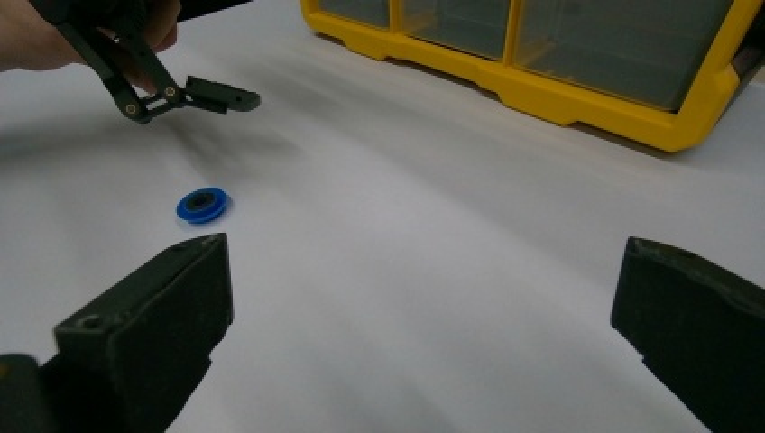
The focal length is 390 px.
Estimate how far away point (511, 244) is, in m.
0.20
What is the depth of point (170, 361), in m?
0.07
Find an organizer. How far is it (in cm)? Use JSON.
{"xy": [630, 67], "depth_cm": 23.8}
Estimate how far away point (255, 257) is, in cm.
21.0
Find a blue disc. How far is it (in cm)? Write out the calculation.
Location: (201, 208)
Edge pixels: (177, 205), (224, 205)
Span in pixels = 224 − 177 = 47 px
Physical span ≈ 2.8 cm
Depth = focal length × physical span ÷ span in pixels = 390 × 2.8 ÷ 47 = 23.2 cm
